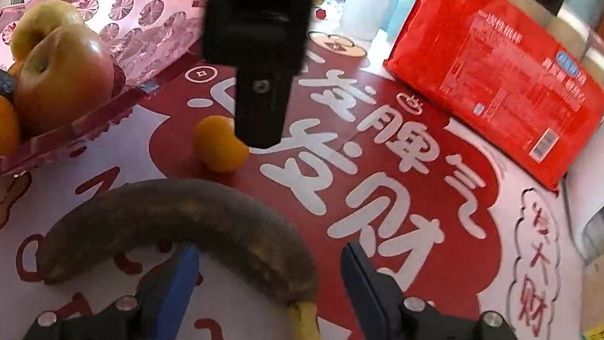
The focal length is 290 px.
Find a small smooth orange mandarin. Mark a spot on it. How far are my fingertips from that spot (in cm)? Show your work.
Where the fingertips would meet: pixel (271, 250), depth ≈ 12.9 cm
Small smooth orange mandarin: pixel (220, 144), depth ≈ 15.8 cm
Ahead = object depth − fingertip depth = 15.8 − 12.9 = 2.9 cm
Right of the fingertips ≈ -2.8 cm
Down from the fingertips ≈ -5.1 cm
Total distance = √(ahead² + right² + down²) = √(2.9² + (-2.8)² + (-5.1)²) = 6.5 cm
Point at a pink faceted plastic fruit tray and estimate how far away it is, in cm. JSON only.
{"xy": [154, 2], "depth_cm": 21.8}
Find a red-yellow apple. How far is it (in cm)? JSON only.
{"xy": [63, 79], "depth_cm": 11.1}
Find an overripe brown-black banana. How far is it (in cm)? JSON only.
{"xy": [184, 218], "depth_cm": 12.0}
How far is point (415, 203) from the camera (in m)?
0.188
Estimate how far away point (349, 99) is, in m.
0.256
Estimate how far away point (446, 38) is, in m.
0.238
